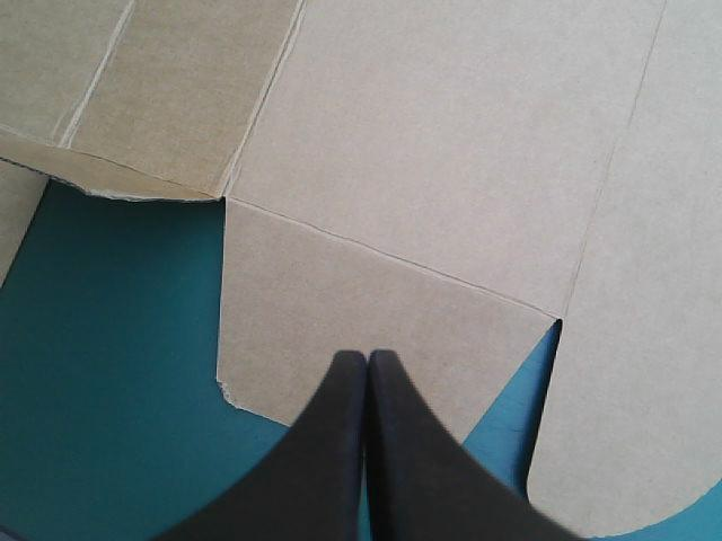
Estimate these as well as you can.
Between the spot at (55,519) and the spot at (332,369), which is nearer the lens?
The spot at (332,369).
Roughly how far is the spot at (416,82) from the spot at (393,40) in the actual scene?
1in.
How far off is the spot at (393,40) from whoever took this picture?
12in.
